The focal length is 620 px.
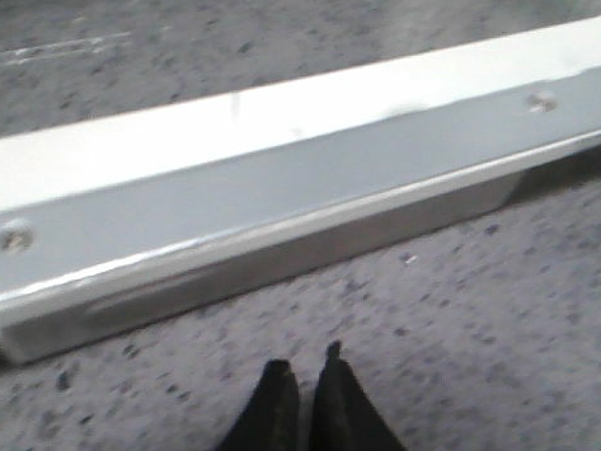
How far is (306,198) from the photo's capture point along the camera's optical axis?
0.126m

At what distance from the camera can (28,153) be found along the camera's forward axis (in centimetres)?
12.7

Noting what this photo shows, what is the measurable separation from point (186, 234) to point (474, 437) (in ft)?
0.252

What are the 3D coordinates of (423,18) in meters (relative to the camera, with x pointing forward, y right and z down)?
(0.219, 0.043, -0.072)

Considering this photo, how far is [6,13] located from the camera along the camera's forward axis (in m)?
0.200

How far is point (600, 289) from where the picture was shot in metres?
0.161

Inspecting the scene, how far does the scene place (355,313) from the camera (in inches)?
5.93

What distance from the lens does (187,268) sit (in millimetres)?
121

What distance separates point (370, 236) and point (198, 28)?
9.8 centimetres

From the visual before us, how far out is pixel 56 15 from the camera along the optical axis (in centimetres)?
20.2

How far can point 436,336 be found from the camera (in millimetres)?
149

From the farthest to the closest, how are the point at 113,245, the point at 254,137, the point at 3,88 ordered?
the point at 3,88, the point at 254,137, the point at 113,245

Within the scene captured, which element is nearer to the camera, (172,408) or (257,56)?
(172,408)

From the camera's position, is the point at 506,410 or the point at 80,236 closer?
the point at 80,236

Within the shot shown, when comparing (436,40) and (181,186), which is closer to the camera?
(181,186)

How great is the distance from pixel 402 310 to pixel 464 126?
0.046m

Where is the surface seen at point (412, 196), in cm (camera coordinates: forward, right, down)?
(13.2, 2.4, -0.6)

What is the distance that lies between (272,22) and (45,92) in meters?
0.077

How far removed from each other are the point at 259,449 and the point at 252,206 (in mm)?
53

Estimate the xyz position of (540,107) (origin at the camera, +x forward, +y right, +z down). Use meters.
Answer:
(0.146, 0.056, -0.027)

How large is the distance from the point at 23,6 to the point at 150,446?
0.484 feet

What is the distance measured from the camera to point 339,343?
0.477ft

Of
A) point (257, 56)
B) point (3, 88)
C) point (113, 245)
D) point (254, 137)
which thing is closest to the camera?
point (113, 245)
